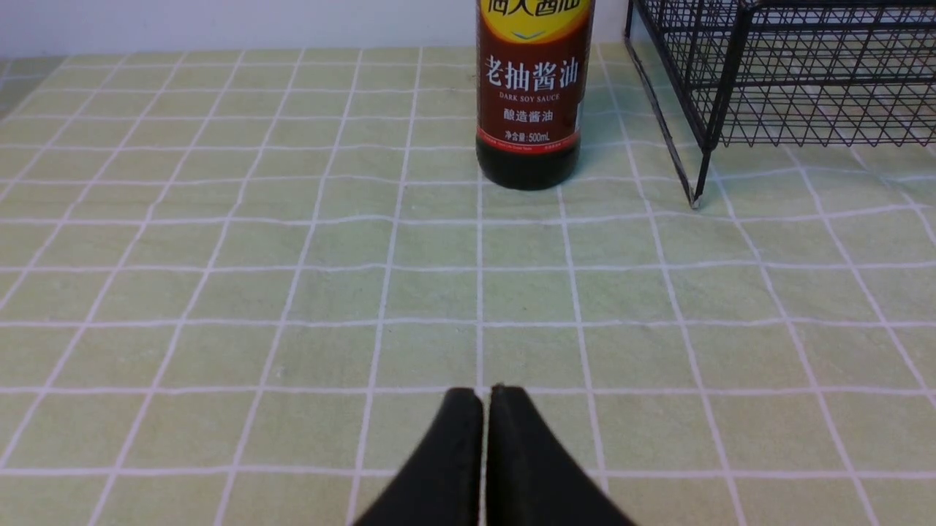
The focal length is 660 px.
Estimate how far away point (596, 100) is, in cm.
48.0
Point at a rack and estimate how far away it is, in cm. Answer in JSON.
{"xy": [771, 50], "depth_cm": 51.1}
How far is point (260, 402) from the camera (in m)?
0.292
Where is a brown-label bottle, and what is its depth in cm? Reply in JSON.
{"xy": [534, 31], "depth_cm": 33.3}
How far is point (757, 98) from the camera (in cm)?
47.0
